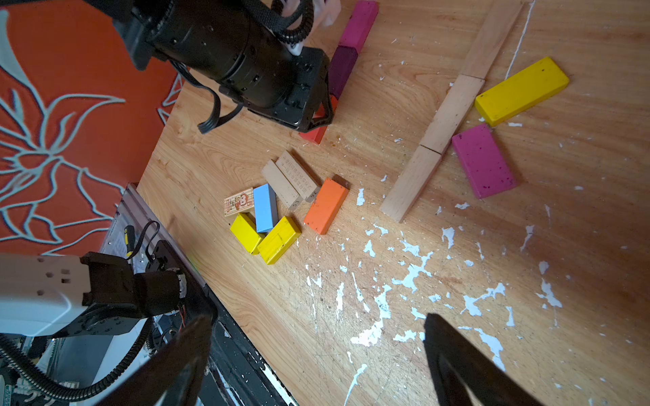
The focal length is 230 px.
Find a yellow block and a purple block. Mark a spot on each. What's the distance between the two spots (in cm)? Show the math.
Yellow block: at (540, 81), depth ≈ 19.9 cm
Purple block: at (488, 172), depth ≈ 20.5 cm
Gap across the image ≈ 8.5 cm
Depth gap = 20.5 − 19.9 = 0.6 cm
Straight-line distance = √(gap across the image² + depth gap²) = √(8.5² + 0.6²) = 8.5 cm
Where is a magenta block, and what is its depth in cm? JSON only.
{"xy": [362, 27], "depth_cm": 29.6}
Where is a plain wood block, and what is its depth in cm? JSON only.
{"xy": [409, 185], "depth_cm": 23.5}
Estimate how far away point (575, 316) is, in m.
0.175
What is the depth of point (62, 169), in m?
0.439
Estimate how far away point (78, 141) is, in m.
0.438
